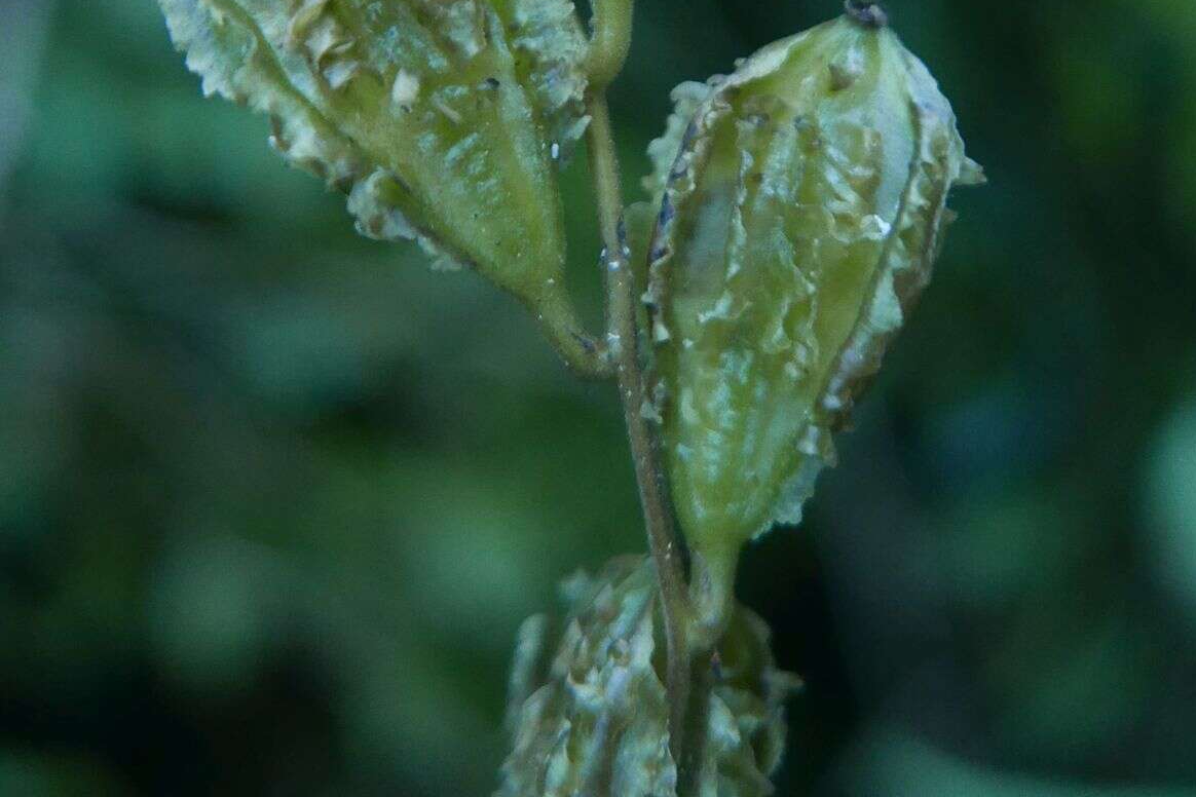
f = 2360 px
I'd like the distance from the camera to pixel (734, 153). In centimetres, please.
13.6
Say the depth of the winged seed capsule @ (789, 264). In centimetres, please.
13.6
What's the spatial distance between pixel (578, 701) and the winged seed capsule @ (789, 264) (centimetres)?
2.9
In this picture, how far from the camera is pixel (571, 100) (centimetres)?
13.9
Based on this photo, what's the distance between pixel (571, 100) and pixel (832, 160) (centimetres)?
1.6
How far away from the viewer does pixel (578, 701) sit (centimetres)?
13.9
